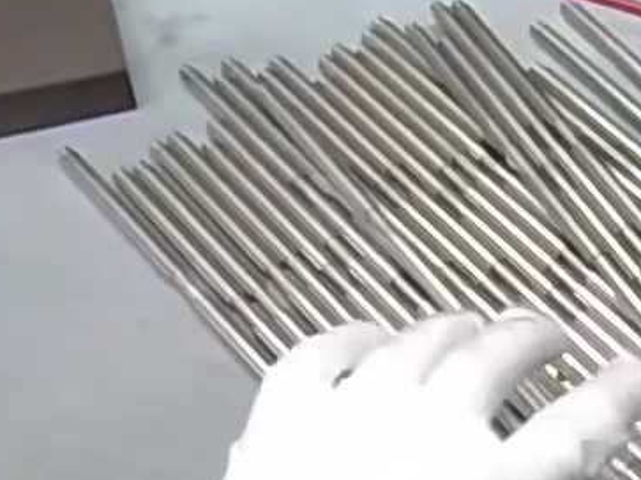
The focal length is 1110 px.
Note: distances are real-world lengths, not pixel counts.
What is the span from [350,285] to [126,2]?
17.4cm

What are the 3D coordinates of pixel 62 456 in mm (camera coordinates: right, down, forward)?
(-85, 72, 377)

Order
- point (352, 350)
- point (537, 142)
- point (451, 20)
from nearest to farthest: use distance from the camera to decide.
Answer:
1. point (352, 350)
2. point (537, 142)
3. point (451, 20)

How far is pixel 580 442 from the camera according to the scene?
0.29 meters

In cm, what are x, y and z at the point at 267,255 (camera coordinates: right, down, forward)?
(-1.9, 0.6, 41.4)

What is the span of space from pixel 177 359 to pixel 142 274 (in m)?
0.04

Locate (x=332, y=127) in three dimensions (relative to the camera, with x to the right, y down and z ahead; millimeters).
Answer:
(5, -45, 448)

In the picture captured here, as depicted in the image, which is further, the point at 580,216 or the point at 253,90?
the point at 253,90

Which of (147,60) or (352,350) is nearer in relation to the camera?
(352,350)

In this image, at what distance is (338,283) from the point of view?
406 millimetres

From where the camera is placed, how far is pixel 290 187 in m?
0.43

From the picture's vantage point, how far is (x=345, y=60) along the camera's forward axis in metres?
0.47

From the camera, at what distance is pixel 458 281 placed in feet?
1.31

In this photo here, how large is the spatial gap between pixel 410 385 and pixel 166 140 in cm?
18.5

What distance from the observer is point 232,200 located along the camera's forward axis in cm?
43.0

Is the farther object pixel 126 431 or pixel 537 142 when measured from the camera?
pixel 537 142

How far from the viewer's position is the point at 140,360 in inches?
15.55

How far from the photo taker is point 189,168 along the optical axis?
1.447 ft

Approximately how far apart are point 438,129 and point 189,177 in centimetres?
10.0

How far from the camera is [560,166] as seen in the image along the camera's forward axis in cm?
41.9

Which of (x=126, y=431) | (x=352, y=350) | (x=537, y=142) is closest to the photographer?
(x=352, y=350)

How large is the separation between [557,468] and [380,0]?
0.847 ft

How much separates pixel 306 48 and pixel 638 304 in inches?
7.13
